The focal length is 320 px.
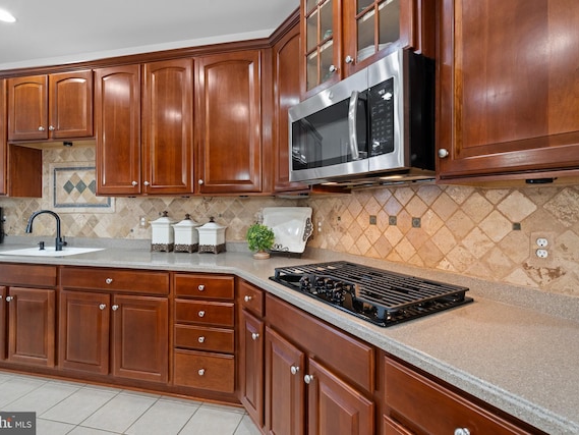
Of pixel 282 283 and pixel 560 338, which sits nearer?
pixel 560 338

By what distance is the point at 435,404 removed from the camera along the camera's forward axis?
2.48ft

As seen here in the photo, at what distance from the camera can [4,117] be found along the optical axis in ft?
8.90

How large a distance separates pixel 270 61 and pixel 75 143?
188 centimetres

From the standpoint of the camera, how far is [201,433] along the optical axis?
179 cm

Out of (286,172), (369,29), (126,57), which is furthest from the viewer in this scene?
(126,57)

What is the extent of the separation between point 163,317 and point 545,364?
1.99 meters

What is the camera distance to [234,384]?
78.1 inches

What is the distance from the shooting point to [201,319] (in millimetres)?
2029

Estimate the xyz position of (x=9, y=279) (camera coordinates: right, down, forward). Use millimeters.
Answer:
(-2060, 457, 2372)

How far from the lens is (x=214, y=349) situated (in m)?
2.01

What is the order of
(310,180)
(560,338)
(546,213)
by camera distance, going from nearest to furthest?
(560,338) → (546,213) → (310,180)

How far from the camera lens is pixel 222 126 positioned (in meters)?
2.31

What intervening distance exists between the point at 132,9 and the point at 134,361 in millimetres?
2304

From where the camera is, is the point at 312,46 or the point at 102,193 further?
the point at 102,193

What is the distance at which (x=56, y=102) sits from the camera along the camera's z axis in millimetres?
2615

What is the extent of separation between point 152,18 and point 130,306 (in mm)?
1947

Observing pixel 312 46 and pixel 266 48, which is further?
pixel 266 48

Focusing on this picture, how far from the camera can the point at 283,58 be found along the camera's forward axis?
2.10 metres

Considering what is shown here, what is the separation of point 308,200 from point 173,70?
140 centimetres

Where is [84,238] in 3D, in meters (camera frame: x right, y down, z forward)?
(-1.87, 0.20, 2.95)

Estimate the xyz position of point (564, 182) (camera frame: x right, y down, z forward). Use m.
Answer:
(0.87, -0.11, 1.00)

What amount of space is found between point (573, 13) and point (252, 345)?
1.80 m
